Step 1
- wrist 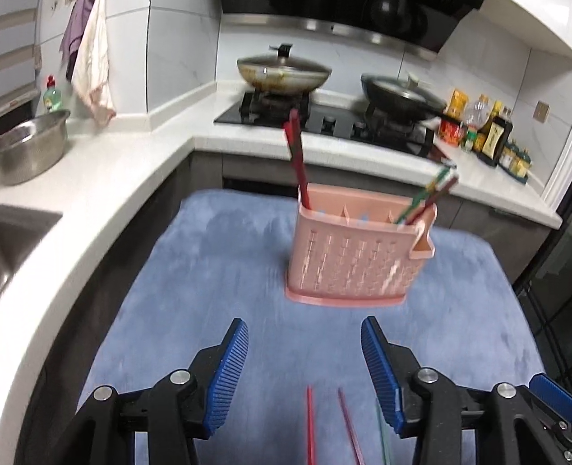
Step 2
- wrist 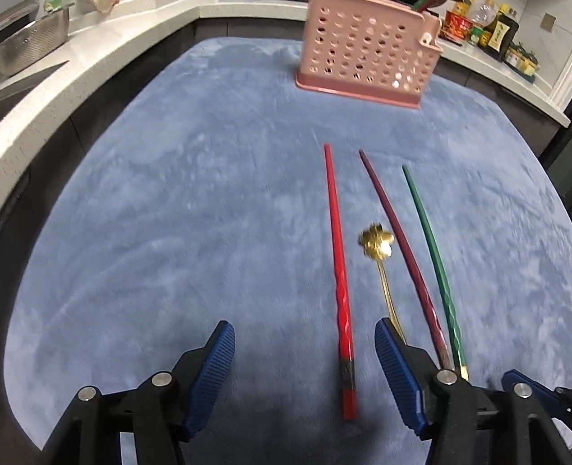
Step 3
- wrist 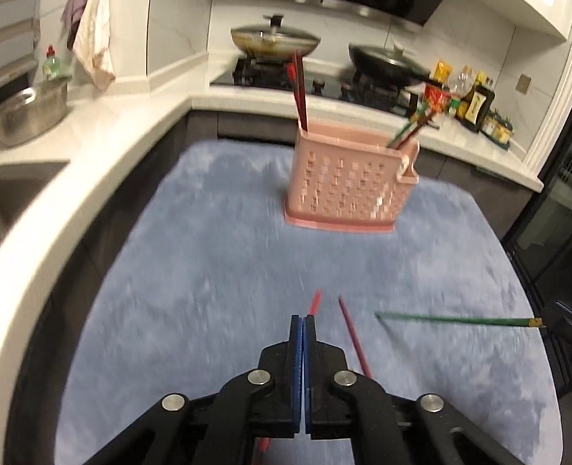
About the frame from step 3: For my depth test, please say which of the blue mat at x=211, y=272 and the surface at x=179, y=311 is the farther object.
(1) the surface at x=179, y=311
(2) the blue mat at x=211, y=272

(2)

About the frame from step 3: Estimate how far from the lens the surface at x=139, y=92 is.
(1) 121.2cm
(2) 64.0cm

(2)

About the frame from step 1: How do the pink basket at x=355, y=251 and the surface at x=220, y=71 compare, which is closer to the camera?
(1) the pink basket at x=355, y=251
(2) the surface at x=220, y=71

(1)

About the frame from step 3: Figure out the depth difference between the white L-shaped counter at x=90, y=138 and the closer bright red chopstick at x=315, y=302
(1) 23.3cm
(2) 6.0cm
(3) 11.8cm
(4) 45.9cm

(3)

